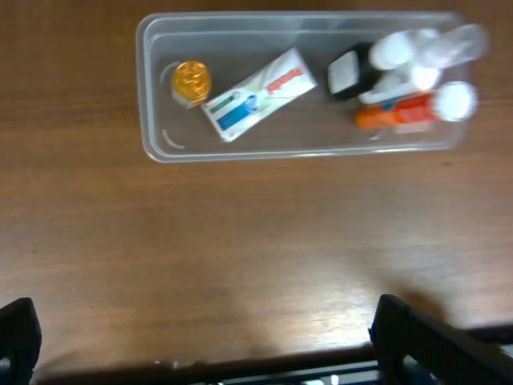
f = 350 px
Prompt: up or down, gripper frame, gripper line to the container at 235,41, how far
Use millimeters.
Response: up 57 millimetres

Prompt: up or down, gripper frame, gripper line to the white cap at 454,102, how far
Use millimeters.
Response: up 12 millimetres

Prompt: what's the side-to-side gap from the fingers to the white cap at 454,102
Use millimeters.
Response: right 214 millimetres

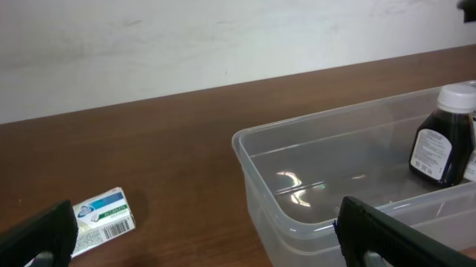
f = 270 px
Prompt: what's the side-to-side gap from the fingers to the white cap at 456,100
Use millimeters.
Response: right 248 millimetres

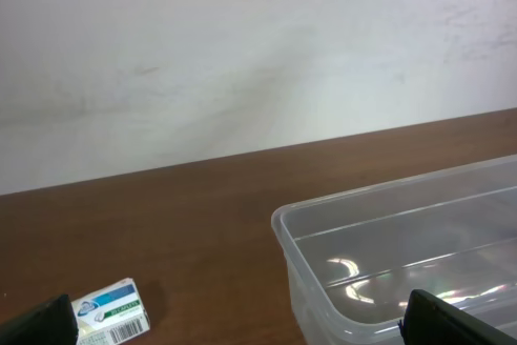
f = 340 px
Prompt: what's the side-to-side gap from the fingers to the container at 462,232
Use millimeters.
Response: right 218 millimetres

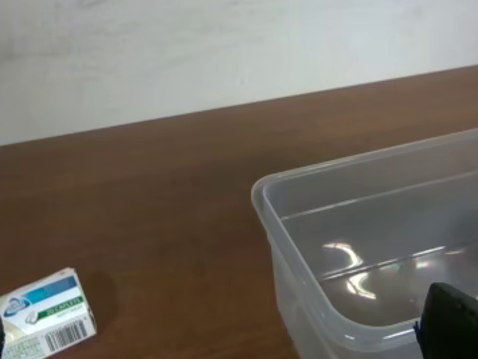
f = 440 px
Prompt: what's the side-to-side gap from the fingers to the container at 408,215
Use millimeters.
Response: right 141 millimetres

